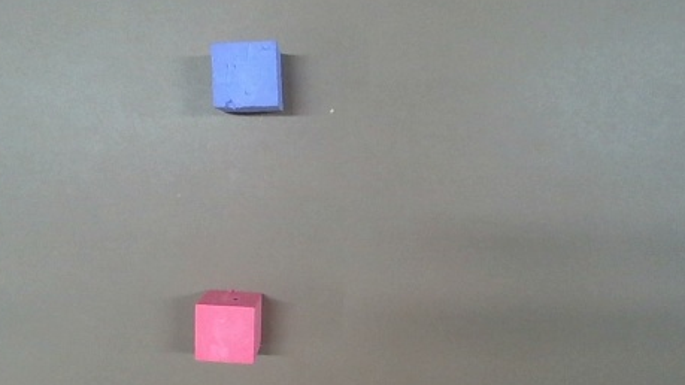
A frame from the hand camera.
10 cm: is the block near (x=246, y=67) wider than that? no
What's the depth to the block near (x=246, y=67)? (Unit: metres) 0.535 m
